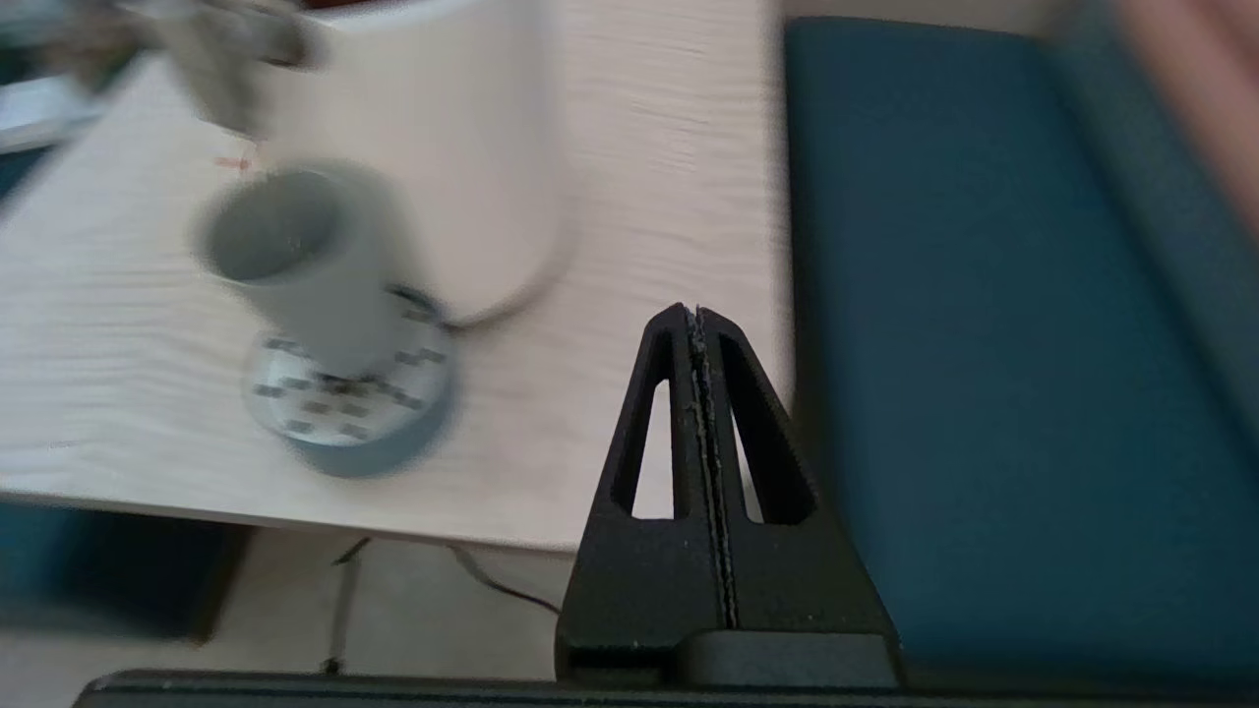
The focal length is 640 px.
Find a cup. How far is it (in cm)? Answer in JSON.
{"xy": [290, 244], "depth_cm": 35.2}
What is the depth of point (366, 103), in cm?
30.7
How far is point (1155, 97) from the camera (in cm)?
91.8
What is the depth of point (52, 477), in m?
0.401
